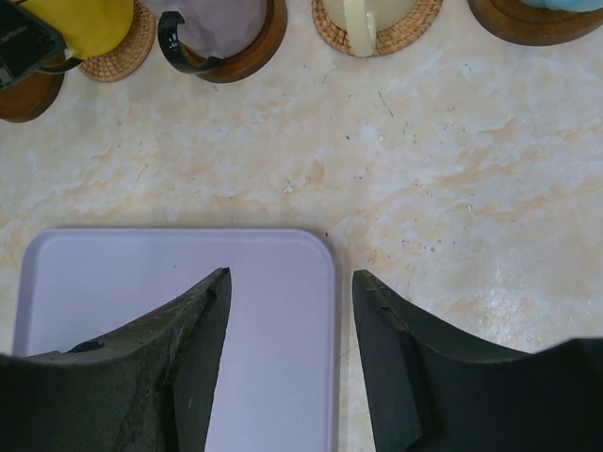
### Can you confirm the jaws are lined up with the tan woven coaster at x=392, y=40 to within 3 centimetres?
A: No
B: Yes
A

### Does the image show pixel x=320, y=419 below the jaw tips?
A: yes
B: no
A

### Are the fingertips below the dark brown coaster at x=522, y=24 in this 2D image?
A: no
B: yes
B

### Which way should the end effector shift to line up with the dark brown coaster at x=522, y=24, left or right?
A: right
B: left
A

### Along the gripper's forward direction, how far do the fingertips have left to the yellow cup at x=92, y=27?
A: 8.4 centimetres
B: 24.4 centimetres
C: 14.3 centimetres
B

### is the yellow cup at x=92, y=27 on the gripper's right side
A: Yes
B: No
B

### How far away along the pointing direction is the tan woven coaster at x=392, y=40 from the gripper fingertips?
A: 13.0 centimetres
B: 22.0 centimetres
B

